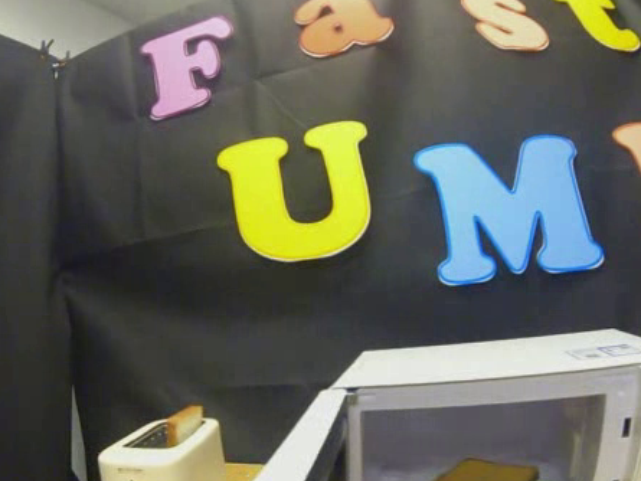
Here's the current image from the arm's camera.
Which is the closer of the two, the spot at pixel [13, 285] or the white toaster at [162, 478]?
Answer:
Depth-wise, of the spot at pixel [13, 285] and the white toaster at [162, 478], the nearer is the white toaster at [162, 478].
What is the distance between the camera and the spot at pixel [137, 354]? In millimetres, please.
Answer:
The spot at pixel [137, 354] is at a depth of 955 mm.
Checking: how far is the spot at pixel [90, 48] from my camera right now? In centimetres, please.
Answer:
In camera coordinates, the spot at pixel [90, 48] has a depth of 121.8 cm.
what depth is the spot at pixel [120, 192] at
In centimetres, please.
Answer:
From the viewpoint of this photo, the spot at pixel [120, 192] is 104.7 cm away.
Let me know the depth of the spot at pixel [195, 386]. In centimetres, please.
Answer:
From where the picture was taken, the spot at pixel [195, 386] is about 91.9 cm away.
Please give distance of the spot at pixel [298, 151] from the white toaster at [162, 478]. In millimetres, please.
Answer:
The actual distance between the spot at pixel [298, 151] and the white toaster at [162, 478] is close to 752 mm.
